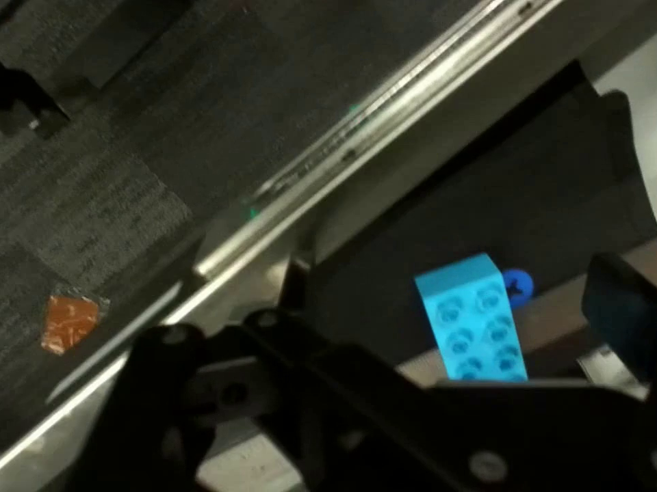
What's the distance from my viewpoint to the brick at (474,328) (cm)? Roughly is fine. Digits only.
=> 19
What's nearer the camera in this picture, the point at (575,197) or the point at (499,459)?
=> point at (499,459)
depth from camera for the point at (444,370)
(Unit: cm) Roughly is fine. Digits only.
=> 23
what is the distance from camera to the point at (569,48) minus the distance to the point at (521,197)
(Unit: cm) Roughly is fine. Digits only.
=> -9
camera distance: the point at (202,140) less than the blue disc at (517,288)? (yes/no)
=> No.
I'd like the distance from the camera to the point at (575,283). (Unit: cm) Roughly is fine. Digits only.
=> 22
